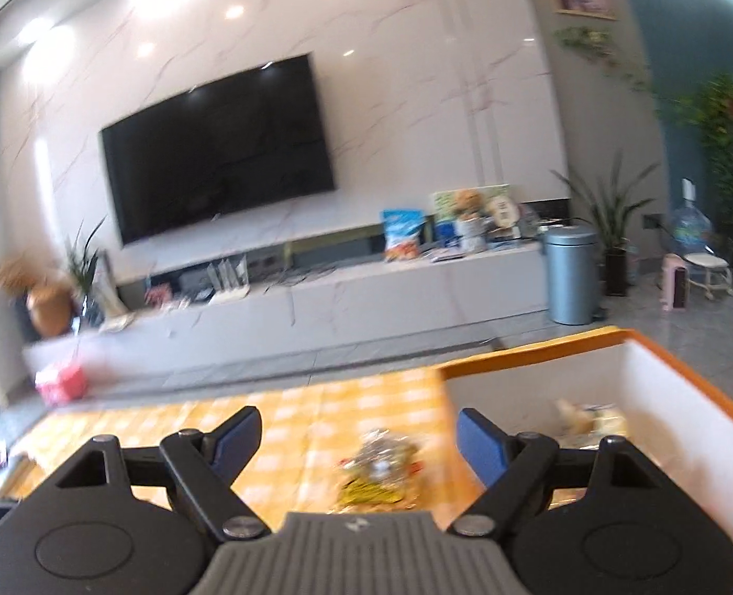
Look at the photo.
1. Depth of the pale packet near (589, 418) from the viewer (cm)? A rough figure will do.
Depth: 28 cm.
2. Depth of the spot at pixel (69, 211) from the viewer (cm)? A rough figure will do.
Depth: 181 cm.
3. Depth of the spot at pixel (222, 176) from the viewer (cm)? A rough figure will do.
Depth: 169 cm.
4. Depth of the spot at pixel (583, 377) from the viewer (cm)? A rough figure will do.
Depth: 34 cm.
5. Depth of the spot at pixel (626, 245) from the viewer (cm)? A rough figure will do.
Depth: 168 cm.
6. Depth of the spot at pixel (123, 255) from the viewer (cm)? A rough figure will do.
Depth: 188 cm.
